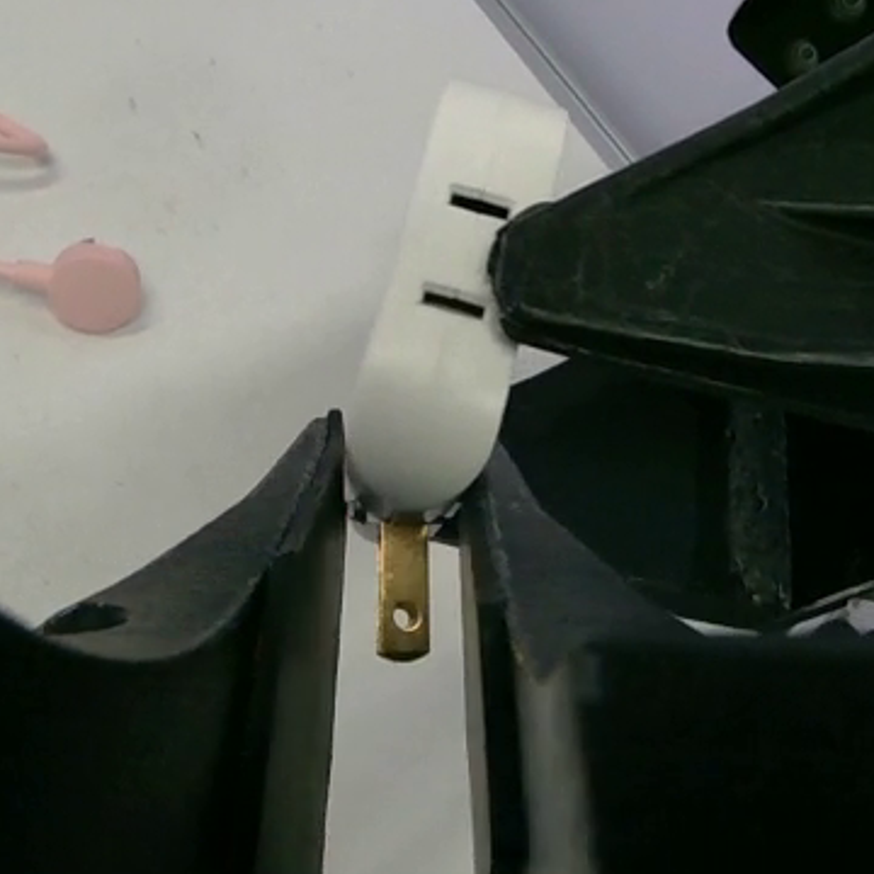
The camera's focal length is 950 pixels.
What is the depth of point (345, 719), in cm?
37.4
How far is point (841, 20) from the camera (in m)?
0.214
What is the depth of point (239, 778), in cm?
6.5
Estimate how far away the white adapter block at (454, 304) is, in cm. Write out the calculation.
Physical size ≈ 5.4 cm
Endpoints: (397, 513), (512, 98)
Size in the image = √((512 − 397)² + (513 − 98)²) = 431 px
Depth = focal length × physical size ÷ size in the image = 950 × 5.4 ÷ 431 = 11.9 cm
